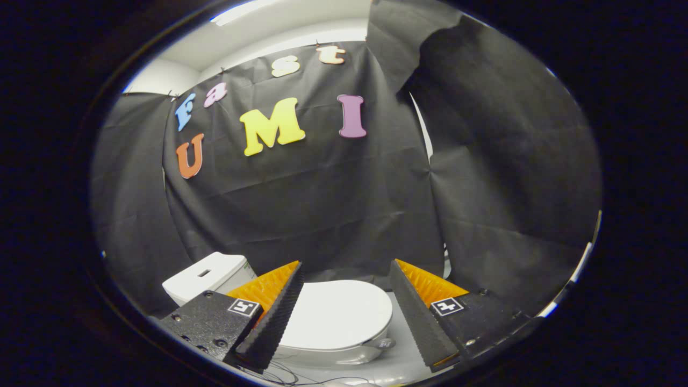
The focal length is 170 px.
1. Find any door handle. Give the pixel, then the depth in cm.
I can't tell, because I don't see any door handle.
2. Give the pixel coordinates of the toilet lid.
(338,312)
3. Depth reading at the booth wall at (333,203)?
101.0 cm.
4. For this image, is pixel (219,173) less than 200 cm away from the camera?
Yes.
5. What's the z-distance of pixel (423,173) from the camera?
89.6 cm.
